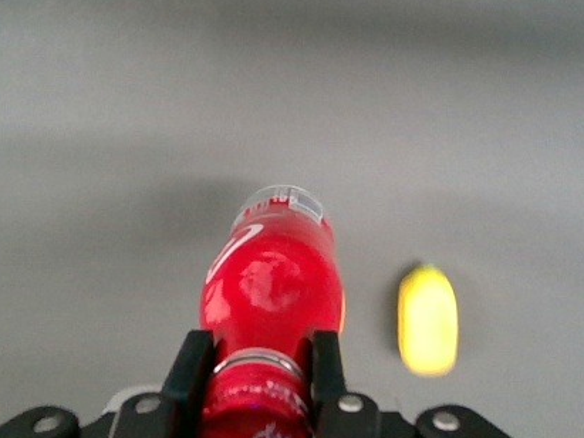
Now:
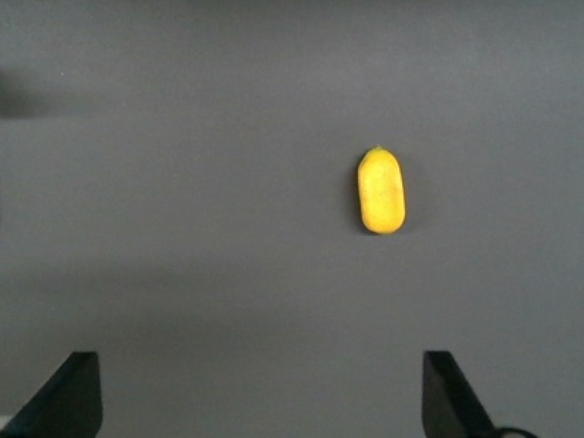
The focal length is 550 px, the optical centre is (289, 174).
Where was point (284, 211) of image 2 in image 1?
hidden
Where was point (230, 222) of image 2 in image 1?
hidden
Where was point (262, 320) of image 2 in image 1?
hidden
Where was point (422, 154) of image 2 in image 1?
[481, 273]
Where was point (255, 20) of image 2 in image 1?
[295, 88]
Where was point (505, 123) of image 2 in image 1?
out of view
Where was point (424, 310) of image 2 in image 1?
out of view
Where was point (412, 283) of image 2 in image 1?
hidden
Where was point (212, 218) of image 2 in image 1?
hidden
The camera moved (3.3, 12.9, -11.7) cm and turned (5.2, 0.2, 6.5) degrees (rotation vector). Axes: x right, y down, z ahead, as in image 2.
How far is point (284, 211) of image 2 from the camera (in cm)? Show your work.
Same point in image 1: hidden, so can't triangulate
Depth ≈ 58.3 cm
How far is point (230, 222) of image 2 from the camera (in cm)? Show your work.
Same point in image 1: hidden, so can't triangulate
Depth ≈ 58.5 cm
